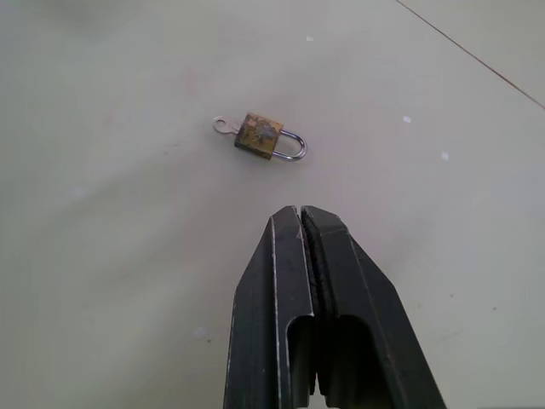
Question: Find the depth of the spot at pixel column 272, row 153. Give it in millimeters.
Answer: 184 mm

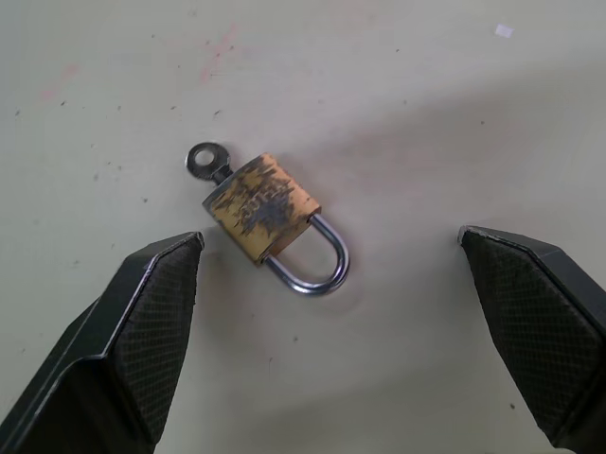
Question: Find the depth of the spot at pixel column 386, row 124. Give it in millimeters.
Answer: 114 mm

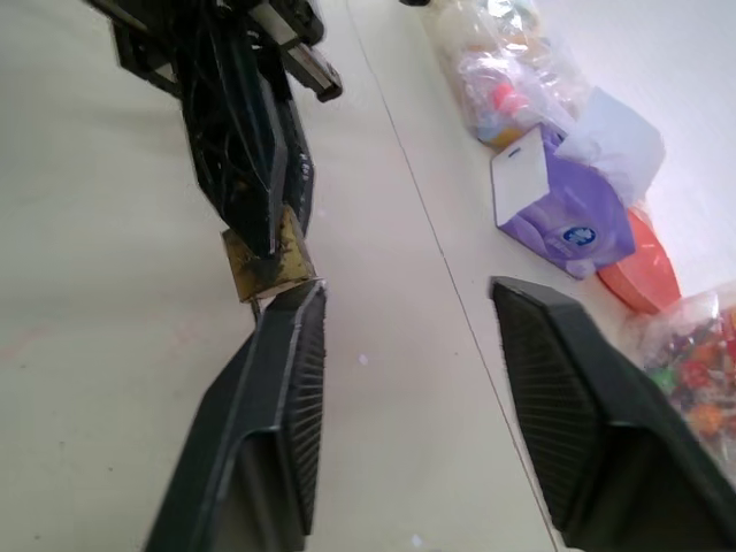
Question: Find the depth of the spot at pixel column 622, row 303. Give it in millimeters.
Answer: 444 mm

